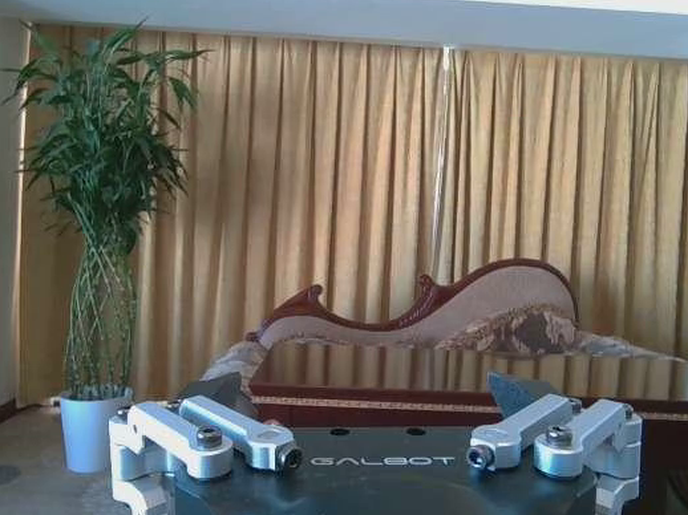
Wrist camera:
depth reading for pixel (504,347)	241 cm
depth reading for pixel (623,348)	222 cm
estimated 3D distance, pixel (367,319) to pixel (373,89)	142 cm
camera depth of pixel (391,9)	256 cm
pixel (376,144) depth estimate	321 cm
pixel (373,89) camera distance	322 cm
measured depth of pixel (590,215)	328 cm
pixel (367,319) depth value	324 cm
